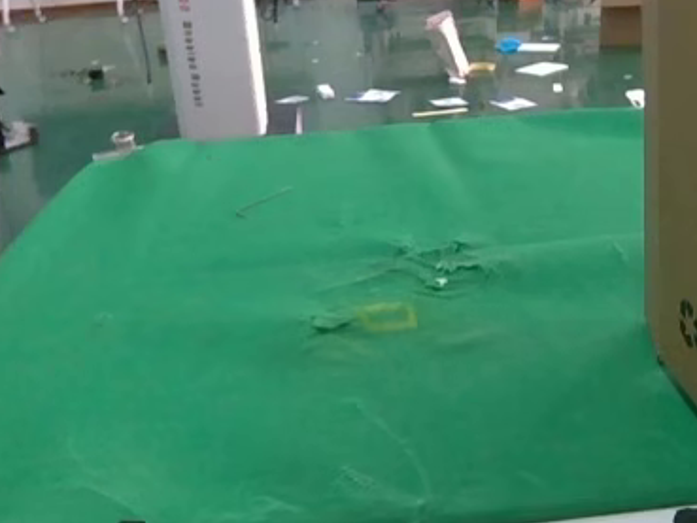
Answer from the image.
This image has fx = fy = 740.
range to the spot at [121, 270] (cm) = 56.6
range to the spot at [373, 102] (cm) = 347.8
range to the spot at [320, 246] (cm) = 57.7
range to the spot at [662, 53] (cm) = 33.6
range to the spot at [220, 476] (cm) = 37.0
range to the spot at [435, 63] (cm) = 403.0
